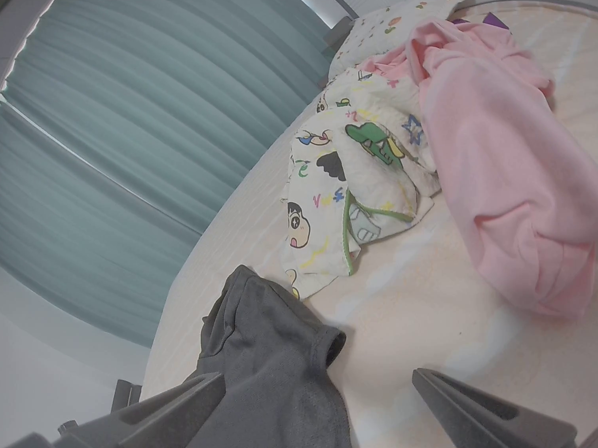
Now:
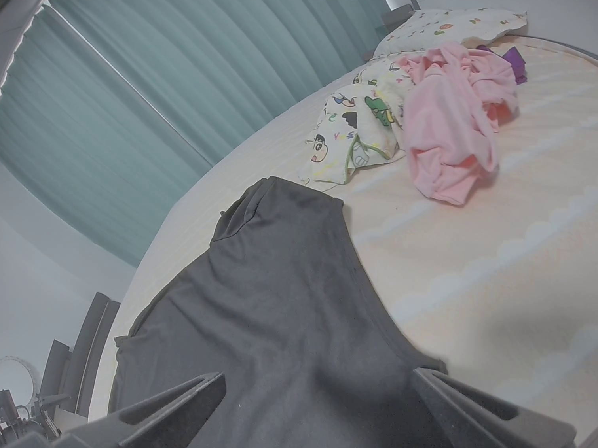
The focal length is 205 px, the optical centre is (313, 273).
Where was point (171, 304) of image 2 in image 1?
hidden
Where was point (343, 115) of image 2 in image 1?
[318, 162]
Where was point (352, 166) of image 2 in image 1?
[355, 247]
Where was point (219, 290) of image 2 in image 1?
[220, 445]
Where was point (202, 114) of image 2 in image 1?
[177, 185]
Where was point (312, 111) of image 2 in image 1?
[281, 157]
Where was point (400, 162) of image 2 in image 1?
[431, 221]
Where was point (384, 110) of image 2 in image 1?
[383, 139]
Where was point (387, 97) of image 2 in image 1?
[380, 117]
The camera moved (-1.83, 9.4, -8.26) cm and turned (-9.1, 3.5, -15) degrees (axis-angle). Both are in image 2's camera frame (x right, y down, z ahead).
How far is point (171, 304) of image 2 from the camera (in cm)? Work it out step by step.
In image 1: hidden, so can't triangulate
Depth by eye ≈ 33.4 cm
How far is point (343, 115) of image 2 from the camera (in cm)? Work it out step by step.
In image 1: (318, 162)
Lens distortion: too large to triangulate
Depth by eye ≈ 24.0 cm
